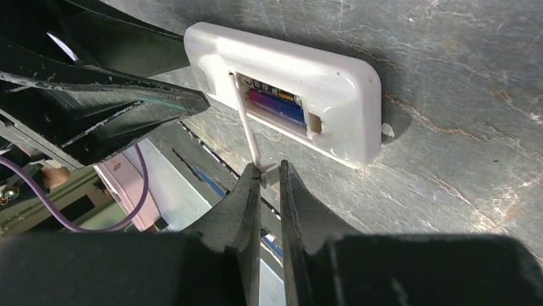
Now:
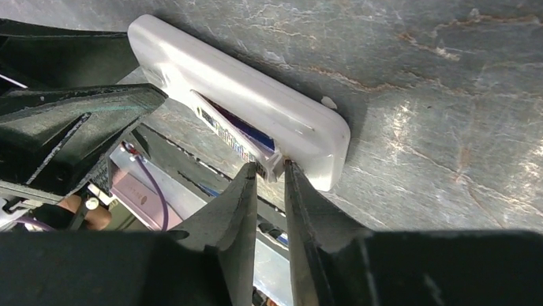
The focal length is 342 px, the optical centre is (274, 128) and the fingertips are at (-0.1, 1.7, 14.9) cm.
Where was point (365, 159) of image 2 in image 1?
[401, 189]
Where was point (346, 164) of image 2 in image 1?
[378, 189]
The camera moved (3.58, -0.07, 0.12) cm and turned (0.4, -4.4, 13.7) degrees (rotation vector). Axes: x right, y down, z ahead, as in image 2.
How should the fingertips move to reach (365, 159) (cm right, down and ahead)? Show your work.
In image 1: (401, 189)
Lens distortion: small
Corrected for the turn = (401, 189) rotated by (-0.4, 4.4, -13.7) degrees = (443, 157)
Parallax in x = 443 - 365 = 78 px
Pixels from centre = 443 - 274 = 169 px
Depth = (focal length * move right - pixels from centre * move ahead) / parallax = (342 * 3.58 - 169 * 0.12) / 78 = (1224.36 - 20.28) / 78 = 1204.08 / 78 = 15.4 cm
Right of the camera = (x - centre x) * depth / focal length = (365 - 274) * 15.4 / 342 = 4.1 cm
Down from the camera = (y - centre y) * depth / focal length = (159 - 128) * 15.4 / 342 = 1.4 cm
Offset = (right, down, depth) - fingertips = (4.1, 1.4, 15.4) - (-0.1, 1.7, 14.9) = (4.2, -0.3, 0.5) cm
Would the fingertips close on that exact spot? maybe
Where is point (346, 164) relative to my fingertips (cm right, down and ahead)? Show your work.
In image 1: (378, 189)
Lens distortion: small
Corrected for the turn = (378, 189) rotated by (-0.4, 4.4, -13.7) degrees = (420, 163)
Parallax in x = 420 - 346 = 74 px
Pixels from centre = 420 - 274 = 146 px
Depth = (focal length * move right - pixels from centre * move ahead) / parallax = (342 * 3.58 - 146 * 0.12) / 74 = (1224.36 - 17.52) / 74 = 1206.84 / 74 = 16.3 cm
Right of the camera = (x - centre x) * depth / focal length = (346 - 274) * 16.3 / 342 = 3.4 cm
Down from the camera = (y - centre y) * depth / focal length = (164 - 128) * 16.3 / 342 = 1.7 cm
Offset = (right, down, depth) - fingertips = (3.4, 1.7, 16.3) - (-0.1, 1.7, 14.9) = (3.5, 0.0, 1.4) cm
Would the fingertips close on that exact spot? maybe
